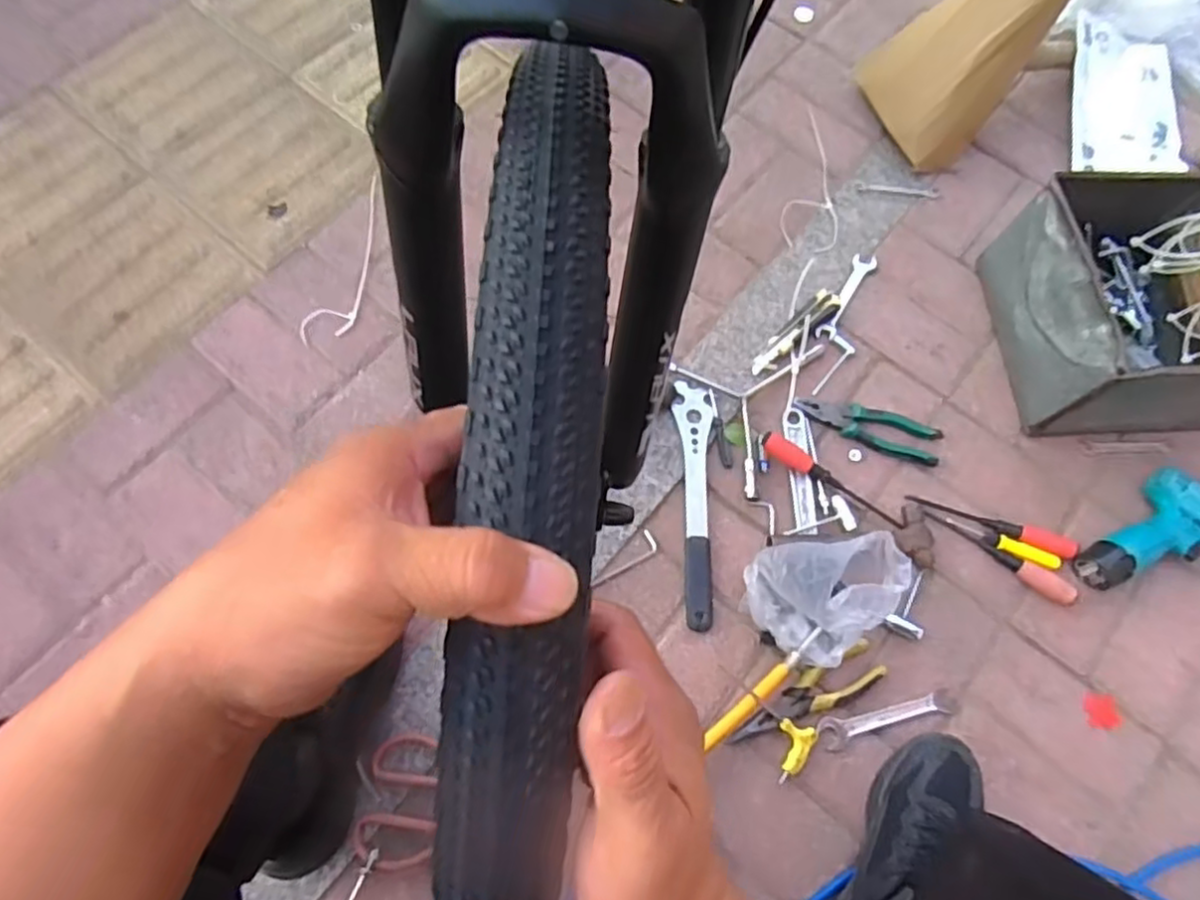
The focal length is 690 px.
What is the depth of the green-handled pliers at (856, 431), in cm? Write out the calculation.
Edge pixels: (798, 408), (938, 459)
Real size parallel to the image plane ≈ 18.9 cm
Apparent size = √((938 - 798)² + (459 - 408)²) = 149 px
Distance = focal length × real size / apparent size = 690 × 18.9 / 149 = 87.5 cm
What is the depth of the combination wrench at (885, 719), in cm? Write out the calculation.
Edge pixels: (818, 736), (954, 704)
Real size parallel to the image plane ≈ 15.5 cm
Apparent size = √((954 - 818)² + (736 - 704)²) = 140 px
Distance = focal length × real size / apparent size = 690 × 15.5 / 140 = 76.4 cm
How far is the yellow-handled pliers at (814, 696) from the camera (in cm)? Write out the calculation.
Edge pixels: (730, 741), (885, 666)
Real size parallel to the image plane ≈ 19.0 cm
Apparent size = √((885 - 730)² + (741 - 666)²) = 172 px
Distance = focal length × real size / apparent size = 690 × 19.0 / 172 = 76.2 cm
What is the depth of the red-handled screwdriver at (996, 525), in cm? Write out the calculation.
Edge pixels: (910, 495), (1074, 558)
Real size parallel to the image plane ≈ 21.1 cm
Apparent size = √((1074 - 910)² + (558 - 495)²) = 176 px
Distance = focal length × real size / apparent size = 690 × 21.1 / 176 = 82.7 cm
